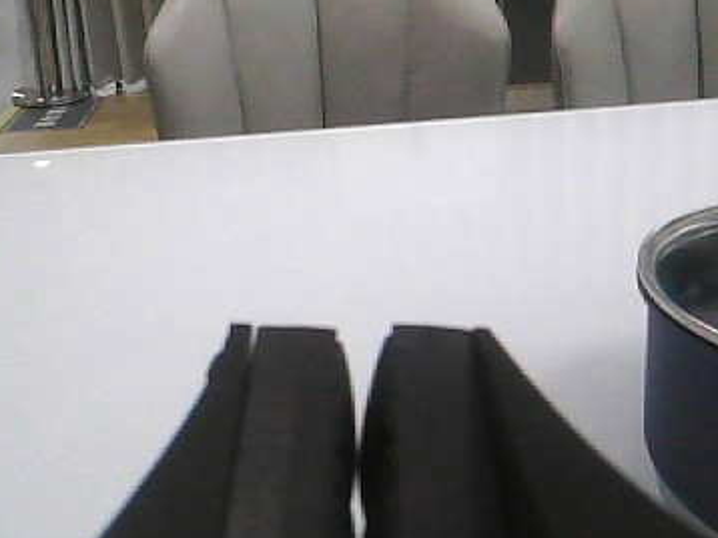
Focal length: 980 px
The spot at (628, 263): more than 30cm from the lens or not?
yes
What is the depth separation between the spot at (305, 382) and the spot at (398, 294), the farther of the two, in centimeters? Round it.
49cm
Tell me if the spot at (410, 350) is farther away than the spot at (628, 402).
no
Could you estimate how far the spot at (265, 356) is from the camera, in centimeters? Round it.
11cm
